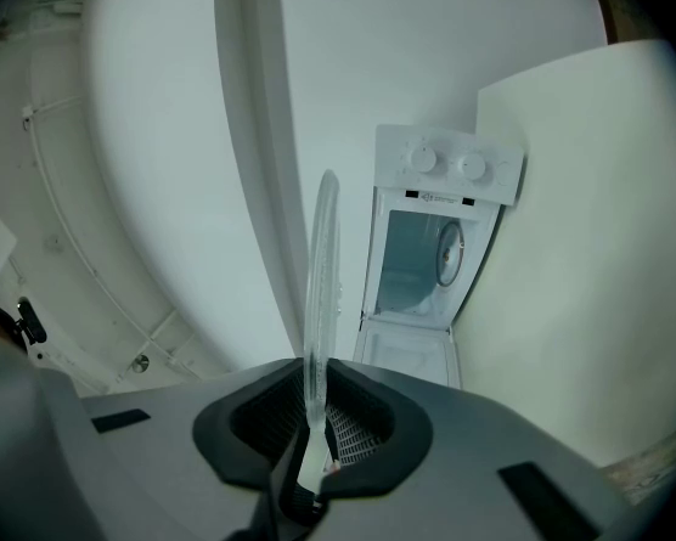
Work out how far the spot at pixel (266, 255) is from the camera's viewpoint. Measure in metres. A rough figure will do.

0.80 m.

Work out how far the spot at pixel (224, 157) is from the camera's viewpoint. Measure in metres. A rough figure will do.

0.51 m.

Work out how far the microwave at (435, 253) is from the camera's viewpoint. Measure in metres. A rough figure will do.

0.56 m.

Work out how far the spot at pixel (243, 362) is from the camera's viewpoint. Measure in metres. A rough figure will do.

2.05 m.

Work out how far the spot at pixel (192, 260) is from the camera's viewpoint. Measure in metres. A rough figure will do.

0.95 m.

